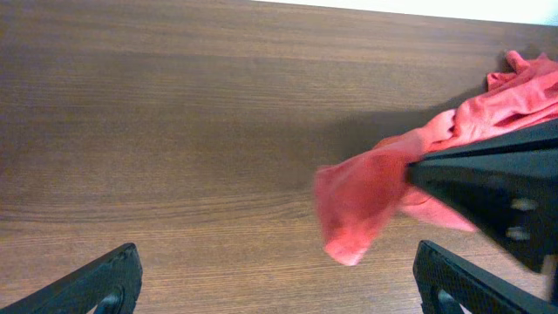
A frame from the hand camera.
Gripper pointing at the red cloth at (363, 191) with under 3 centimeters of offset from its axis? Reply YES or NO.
NO.
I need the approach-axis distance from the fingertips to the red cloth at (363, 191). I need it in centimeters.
8.9 centimeters.
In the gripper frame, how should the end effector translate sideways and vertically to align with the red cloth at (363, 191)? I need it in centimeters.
Right by 5.6 centimeters, down by 3.1 centimeters.
